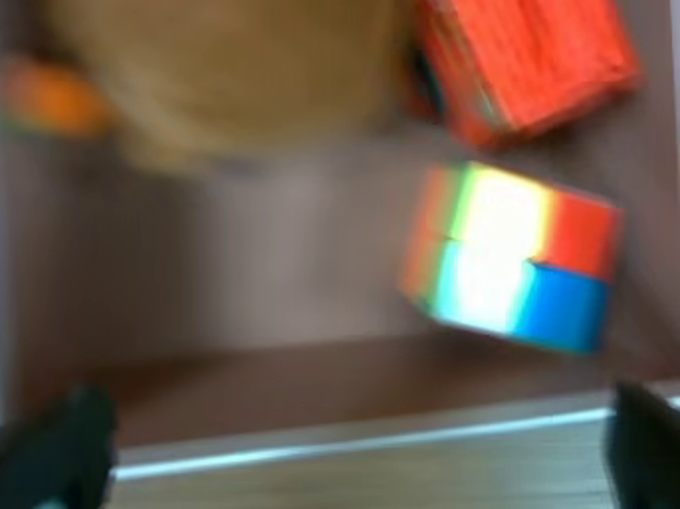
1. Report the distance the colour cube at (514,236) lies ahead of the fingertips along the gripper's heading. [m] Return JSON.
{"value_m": 0.102}
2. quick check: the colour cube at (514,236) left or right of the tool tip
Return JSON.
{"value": "right"}
